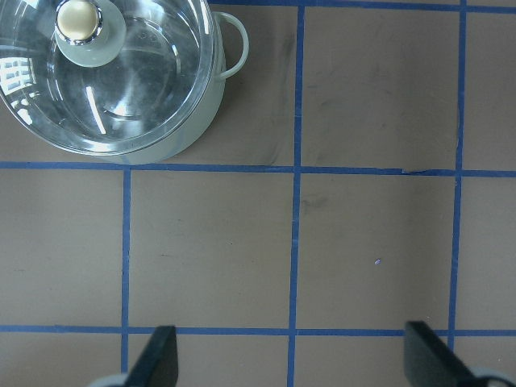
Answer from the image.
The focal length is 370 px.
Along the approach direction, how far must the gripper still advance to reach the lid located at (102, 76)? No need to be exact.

Roughly 13 in.

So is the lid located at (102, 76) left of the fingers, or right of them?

Left.

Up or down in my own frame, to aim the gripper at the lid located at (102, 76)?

Up.

